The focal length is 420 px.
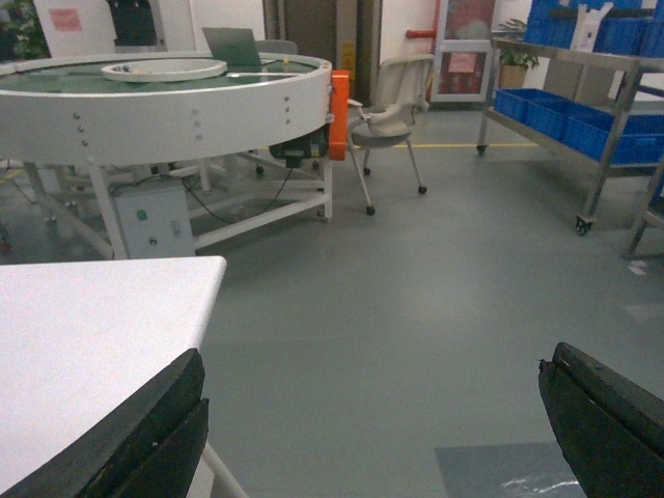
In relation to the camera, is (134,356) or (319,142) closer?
(134,356)

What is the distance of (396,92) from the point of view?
2.31m

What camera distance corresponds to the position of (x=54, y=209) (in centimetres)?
222.2

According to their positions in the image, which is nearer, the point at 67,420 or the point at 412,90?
the point at 67,420

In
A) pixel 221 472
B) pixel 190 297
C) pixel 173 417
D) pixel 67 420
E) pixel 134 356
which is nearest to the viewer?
pixel 173 417

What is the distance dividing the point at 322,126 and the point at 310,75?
11.31 inches

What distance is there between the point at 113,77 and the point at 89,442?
2250 millimetres

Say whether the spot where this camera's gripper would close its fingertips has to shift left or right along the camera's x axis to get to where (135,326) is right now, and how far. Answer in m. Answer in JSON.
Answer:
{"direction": "left", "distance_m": 0.256}

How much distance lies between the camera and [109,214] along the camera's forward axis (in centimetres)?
156.4

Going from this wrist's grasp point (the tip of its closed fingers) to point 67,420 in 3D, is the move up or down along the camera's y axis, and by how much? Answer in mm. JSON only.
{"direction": "down", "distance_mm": 127}

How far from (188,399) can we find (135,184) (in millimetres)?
1774

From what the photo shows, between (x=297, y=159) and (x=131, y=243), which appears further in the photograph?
(x=297, y=159)

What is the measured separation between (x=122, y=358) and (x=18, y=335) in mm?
148

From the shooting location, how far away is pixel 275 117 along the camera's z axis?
1.67 m

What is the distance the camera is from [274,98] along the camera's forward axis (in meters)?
1.64

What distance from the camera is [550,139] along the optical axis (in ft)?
8.56

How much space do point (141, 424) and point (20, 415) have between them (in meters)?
0.43

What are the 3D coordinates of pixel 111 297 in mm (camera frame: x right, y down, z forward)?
(-304, 49, 550)

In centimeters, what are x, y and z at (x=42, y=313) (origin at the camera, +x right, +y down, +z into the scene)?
(-37.7, 6.7, 52.3)

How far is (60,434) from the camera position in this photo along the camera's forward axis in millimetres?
375

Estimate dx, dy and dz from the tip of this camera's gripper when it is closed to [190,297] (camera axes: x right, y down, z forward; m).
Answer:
(-0.207, 0.026, 0.446)

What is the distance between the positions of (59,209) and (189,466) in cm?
257.9

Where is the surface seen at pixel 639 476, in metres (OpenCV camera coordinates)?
(0.051, 0.037, 0.071)

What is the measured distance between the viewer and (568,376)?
0.303ft

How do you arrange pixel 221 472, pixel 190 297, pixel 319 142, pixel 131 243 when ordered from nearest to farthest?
pixel 190 297
pixel 221 472
pixel 131 243
pixel 319 142

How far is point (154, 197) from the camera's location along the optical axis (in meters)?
1.61

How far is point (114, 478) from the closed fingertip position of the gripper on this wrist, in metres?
0.06
